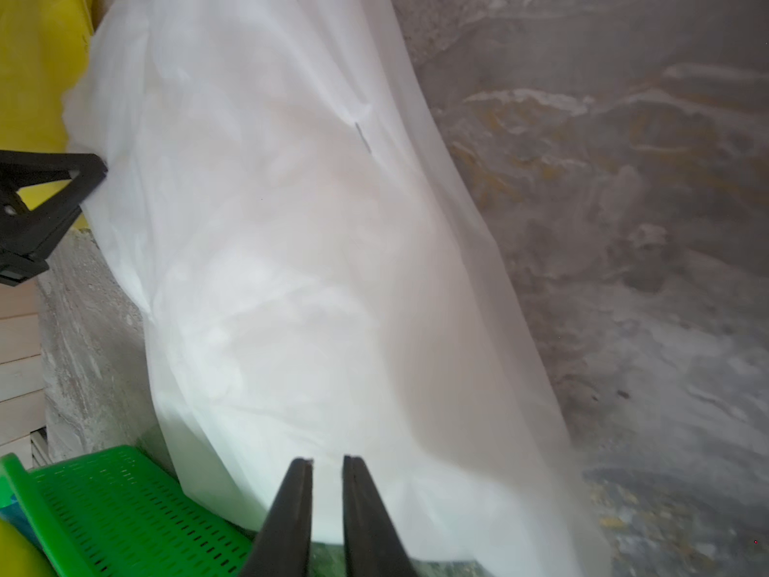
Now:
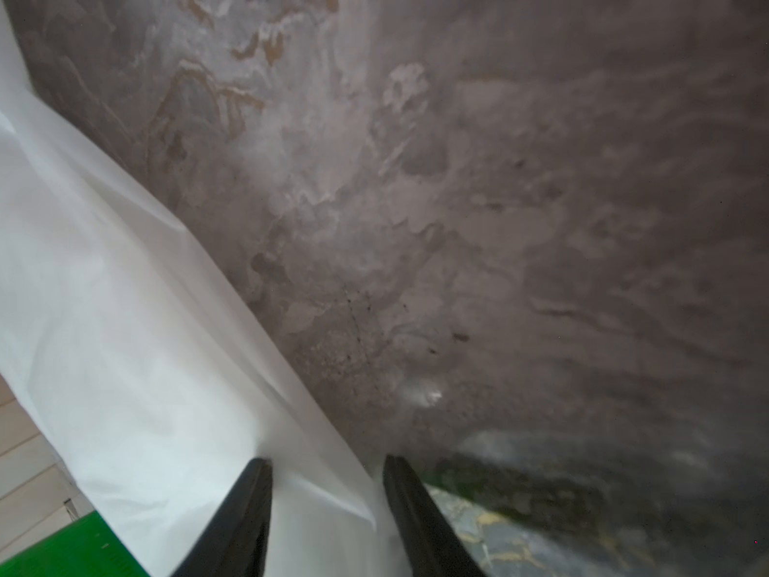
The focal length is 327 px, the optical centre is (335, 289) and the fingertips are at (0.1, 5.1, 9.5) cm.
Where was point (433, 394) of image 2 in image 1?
[582, 427]
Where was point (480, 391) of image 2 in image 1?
[623, 433]
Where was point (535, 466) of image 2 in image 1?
[647, 491]
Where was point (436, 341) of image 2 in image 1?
[601, 392]
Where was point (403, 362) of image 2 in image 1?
[565, 400]
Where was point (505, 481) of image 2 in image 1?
[618, 497]
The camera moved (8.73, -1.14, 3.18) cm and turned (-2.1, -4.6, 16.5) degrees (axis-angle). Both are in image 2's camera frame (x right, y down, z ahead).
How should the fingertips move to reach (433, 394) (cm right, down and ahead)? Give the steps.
Same point in image 1: (582, 427)
Lens distortion: small
Corrected for the turn = (582, 427) rotated by (2.1, 4.6, -16.5) degrees = (653, 339)
Parallax in x = 653 − 433 = 220 px
Pixels from centre = 653 − 335 = 318 px
Depth = (focal length × move right − pixels from centre × move ahead) ÷ parallax = (327 × 8.73 − 318 × 3.18) ÷ 220 = (2854.71 − 1011.24) ÷ 220 = 1843.47 ÷ 220 = 8.4 cm
Right of the camera ≈ 2.5 cm
Down from the camera ≈ 2.5 cm
From the fingertips = (right, down, depth) − fingertips = (2.5, 2.5, 8.4) − (0.1, 5.1, 9.5) = (2.4, -2.6, -1.1) cm
Between the fingers? no
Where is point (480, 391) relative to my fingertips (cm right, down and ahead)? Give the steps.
Same point in image 1: (623, 433)
Lens distortion: small
Corrected for the turn = (623, 433) rotated by (2.1, 4.6, -16.5) degrees = (700, 333)
Parallax in x = 700 − 480 = 220 px
Pixels from centre = 700 − 335 = 365 px
Depth = (focal length × move right − pixels from centre × move ahead) ÷ parallax = (327 × 8.73 − 365 × 3.18) ÷ 220 = (2854.71 − 1160.7) ÷ 220 = 1694.01 ÷ 220 = 7.7 cm
Right of the camera ≈ 3.4 cm
Down from the camera ≈ 2.2 cm
From the fingertips = (right, down, depth) − fingertips = (3.4, 2.2, 7.7) − (0.1, 5.1, 9.5) = (3.3, -2.9, -1.8) cm
Between the fingers? no
